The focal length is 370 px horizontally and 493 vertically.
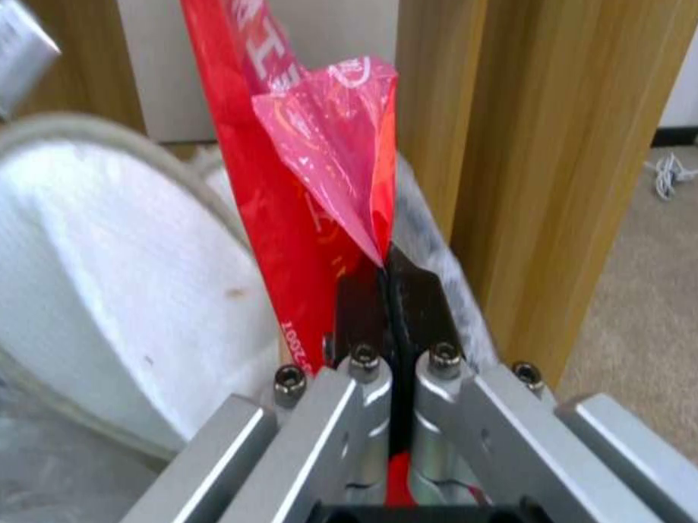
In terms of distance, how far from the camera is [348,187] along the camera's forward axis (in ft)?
0.414

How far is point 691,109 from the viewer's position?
109.9 cm

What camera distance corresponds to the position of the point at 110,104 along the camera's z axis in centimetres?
64.8

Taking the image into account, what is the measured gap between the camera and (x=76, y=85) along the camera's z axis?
565mm

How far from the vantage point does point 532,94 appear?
1.646ft

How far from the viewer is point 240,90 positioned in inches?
4.95

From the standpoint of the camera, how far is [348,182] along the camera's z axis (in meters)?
0.127

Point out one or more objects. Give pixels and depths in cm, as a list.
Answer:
- red snack wrapper (338, 143): 12.6 cm
